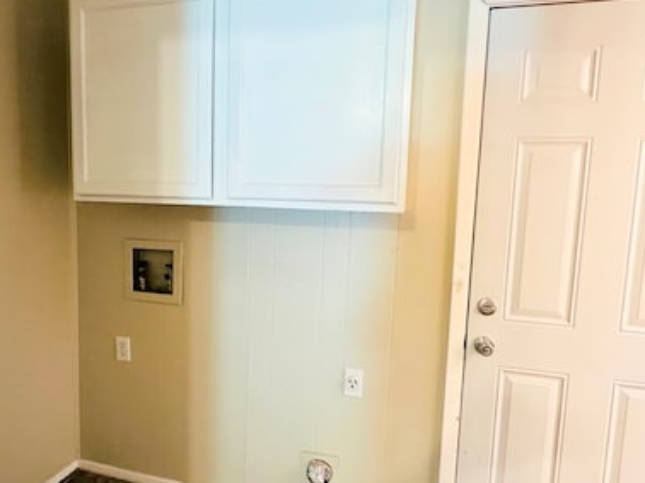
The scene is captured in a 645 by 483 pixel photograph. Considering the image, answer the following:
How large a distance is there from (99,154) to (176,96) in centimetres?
38

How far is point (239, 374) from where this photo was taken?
2.09 metres

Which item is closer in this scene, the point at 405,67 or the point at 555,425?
the point at 405,67

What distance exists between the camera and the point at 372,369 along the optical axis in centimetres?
196

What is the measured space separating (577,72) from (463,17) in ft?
1.36

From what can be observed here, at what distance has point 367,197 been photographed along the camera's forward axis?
1620 mm

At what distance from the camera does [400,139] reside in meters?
1.58

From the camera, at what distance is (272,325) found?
2031mm

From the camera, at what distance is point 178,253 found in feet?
6.83

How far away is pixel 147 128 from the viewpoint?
1.74 meters

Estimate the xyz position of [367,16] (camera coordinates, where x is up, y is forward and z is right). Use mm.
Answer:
(703, 1554, 133)

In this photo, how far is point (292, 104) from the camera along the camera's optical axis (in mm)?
1639

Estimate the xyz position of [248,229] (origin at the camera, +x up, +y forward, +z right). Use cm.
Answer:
(5, 200, -31)

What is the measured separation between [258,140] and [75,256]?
3.74 ft

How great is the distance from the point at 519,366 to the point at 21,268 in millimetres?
1952

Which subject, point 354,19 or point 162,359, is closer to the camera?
point 354,19

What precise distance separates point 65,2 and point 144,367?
64.7 inches

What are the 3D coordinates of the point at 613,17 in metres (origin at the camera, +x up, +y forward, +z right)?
(0.71, 1.67, 0.91)

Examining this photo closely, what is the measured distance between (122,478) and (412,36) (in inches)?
89.0

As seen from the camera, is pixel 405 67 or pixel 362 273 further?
pixel 362 273

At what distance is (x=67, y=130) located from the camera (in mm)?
2063
